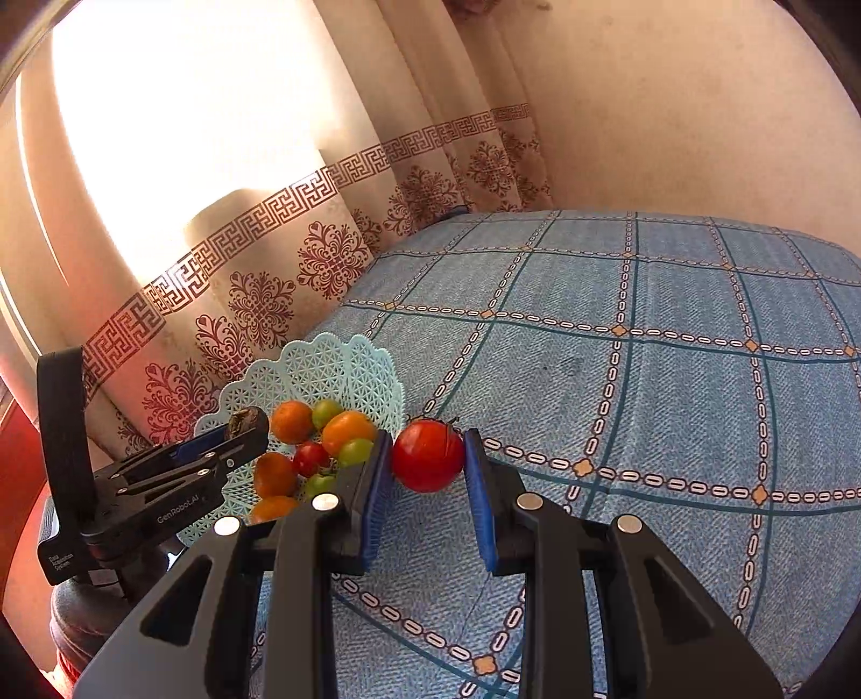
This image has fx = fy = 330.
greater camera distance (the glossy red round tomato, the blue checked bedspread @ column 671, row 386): The blue checked bedspread
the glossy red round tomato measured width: 2.6 cm
